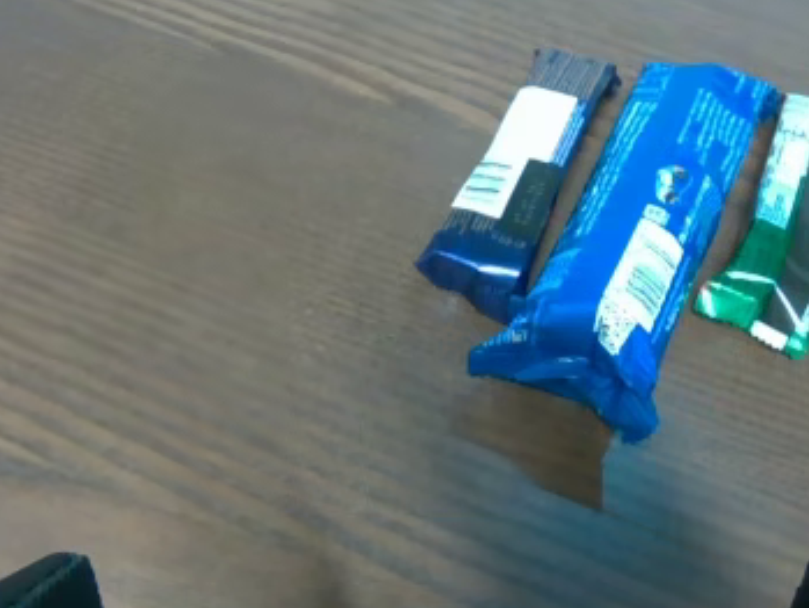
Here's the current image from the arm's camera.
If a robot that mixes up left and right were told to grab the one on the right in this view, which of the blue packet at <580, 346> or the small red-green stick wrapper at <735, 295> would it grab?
The blue packet.
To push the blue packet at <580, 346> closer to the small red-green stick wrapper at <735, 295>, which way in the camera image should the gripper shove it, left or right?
Right.
